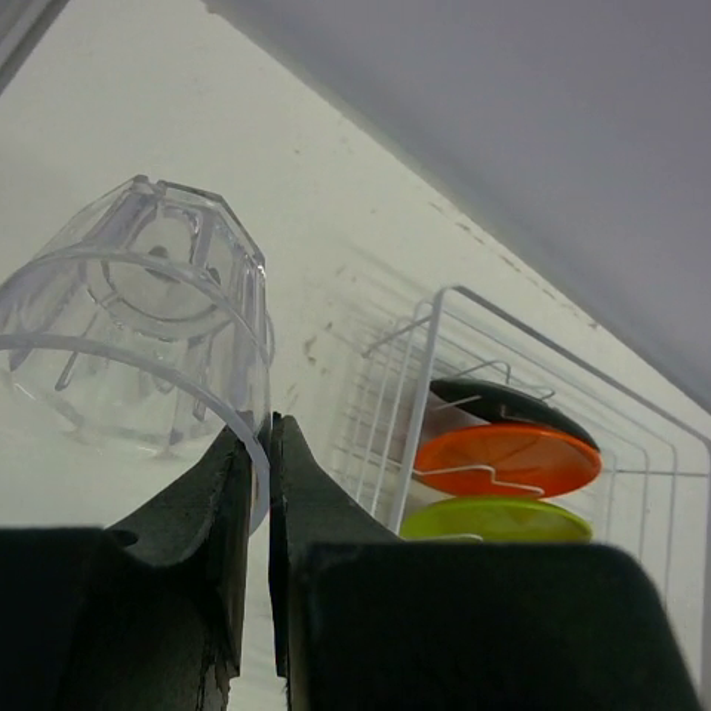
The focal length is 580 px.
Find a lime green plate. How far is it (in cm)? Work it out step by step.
Position in the image: (496, 519)
Edge pixels: (406, 519), (581, 519)
Size in the image = 581 - 406 = 175 px
Physical size ~ 12.6 cm
Depth = focal length * physical size / size in the image = 580 * 12.6 / 175 = 41.8 cm
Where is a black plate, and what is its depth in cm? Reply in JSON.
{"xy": [499, 403], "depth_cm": 44.2}
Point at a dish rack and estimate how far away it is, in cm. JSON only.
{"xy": [652, 499], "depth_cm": 71.3}
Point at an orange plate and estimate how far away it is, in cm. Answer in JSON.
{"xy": [539, 462], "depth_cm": 46.7}
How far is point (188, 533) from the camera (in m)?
0.080
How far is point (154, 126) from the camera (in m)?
0.458
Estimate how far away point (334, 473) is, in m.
0.492
